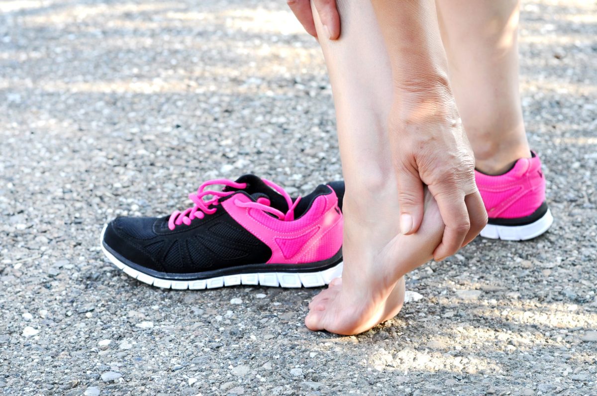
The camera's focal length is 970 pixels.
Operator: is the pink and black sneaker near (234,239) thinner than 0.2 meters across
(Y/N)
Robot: Y
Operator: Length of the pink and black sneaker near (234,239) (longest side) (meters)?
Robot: 0.252
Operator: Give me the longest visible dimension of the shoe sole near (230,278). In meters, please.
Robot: 0.248
